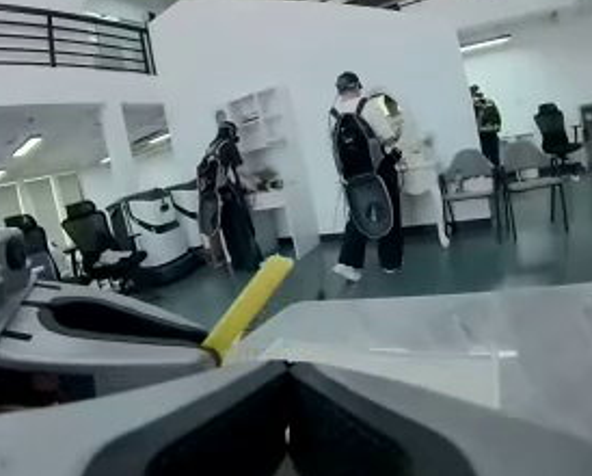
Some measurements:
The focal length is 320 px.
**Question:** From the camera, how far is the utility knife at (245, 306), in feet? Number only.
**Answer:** 0.6

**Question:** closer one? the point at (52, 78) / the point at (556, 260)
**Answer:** point at (556, 260)

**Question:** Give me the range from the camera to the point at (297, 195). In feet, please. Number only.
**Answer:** 11.9

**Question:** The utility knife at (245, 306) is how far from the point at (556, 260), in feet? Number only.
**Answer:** 8.6

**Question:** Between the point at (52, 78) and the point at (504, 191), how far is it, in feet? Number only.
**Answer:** 16.2

